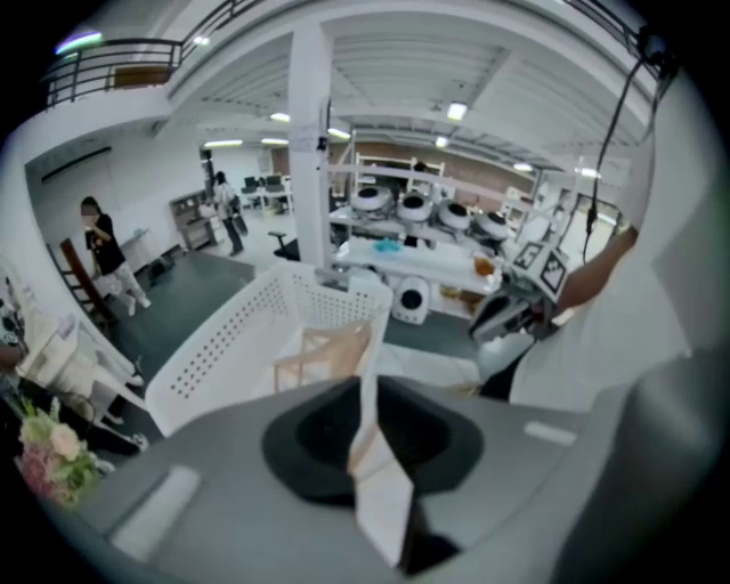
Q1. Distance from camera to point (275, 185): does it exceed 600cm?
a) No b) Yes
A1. a

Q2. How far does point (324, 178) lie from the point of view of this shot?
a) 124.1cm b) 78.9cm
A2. a

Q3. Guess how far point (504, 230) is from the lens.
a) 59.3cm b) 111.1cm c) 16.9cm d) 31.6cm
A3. b

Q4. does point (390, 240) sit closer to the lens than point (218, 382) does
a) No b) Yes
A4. a

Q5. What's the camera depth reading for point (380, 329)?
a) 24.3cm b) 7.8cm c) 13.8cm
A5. a

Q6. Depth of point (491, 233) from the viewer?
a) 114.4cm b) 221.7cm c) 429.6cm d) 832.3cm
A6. a

